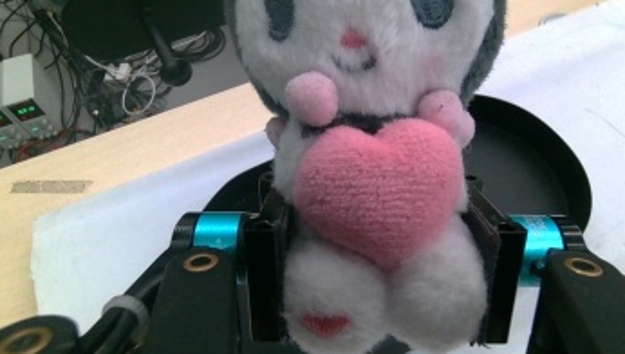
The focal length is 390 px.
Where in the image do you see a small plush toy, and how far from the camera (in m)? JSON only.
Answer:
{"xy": [371, 143], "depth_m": 0.056}

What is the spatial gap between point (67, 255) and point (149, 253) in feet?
0.20

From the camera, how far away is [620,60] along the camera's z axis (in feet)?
1.24

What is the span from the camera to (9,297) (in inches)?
11.47

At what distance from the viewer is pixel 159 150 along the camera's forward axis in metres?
0.36

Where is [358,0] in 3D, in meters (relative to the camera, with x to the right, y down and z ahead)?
(0.007, -0.026, 0.057)

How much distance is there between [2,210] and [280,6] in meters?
0.38

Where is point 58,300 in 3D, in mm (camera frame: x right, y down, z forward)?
(-172, 84, 270)

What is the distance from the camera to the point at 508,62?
382mm

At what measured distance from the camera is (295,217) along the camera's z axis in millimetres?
63

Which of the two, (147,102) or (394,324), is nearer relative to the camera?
(394,324)

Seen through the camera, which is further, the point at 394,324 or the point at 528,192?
the point at 528,192

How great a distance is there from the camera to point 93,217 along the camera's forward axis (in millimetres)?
304

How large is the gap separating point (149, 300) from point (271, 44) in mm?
50

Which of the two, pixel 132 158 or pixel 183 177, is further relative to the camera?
pixel 132 158

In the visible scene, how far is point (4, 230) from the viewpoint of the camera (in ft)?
1.06

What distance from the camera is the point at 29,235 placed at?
0.32 meters
